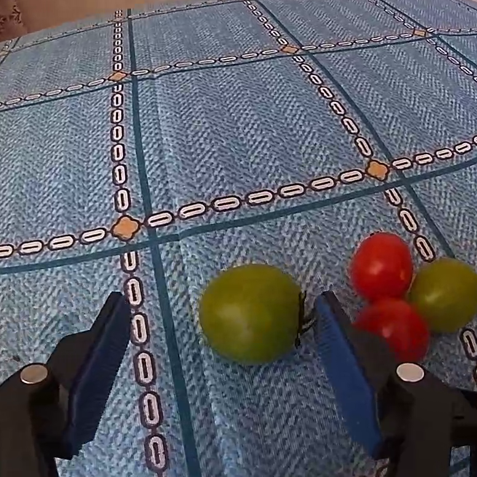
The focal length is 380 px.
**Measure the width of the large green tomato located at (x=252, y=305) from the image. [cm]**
3.2 centimetres or so.

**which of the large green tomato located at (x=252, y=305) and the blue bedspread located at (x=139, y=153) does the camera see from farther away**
The blue bedspread lies farther out.

